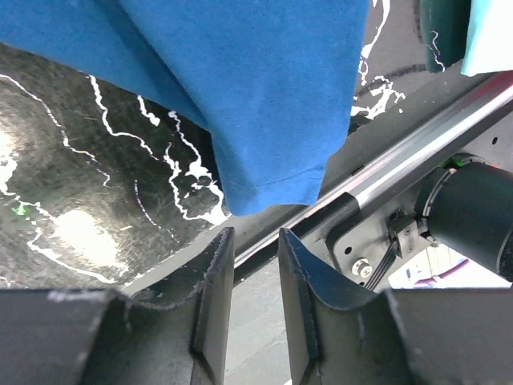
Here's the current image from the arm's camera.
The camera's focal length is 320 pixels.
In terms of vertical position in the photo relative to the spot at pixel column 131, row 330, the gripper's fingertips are further up.
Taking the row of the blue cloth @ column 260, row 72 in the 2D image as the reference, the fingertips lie below it.
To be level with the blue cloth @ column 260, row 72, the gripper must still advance 48mm.
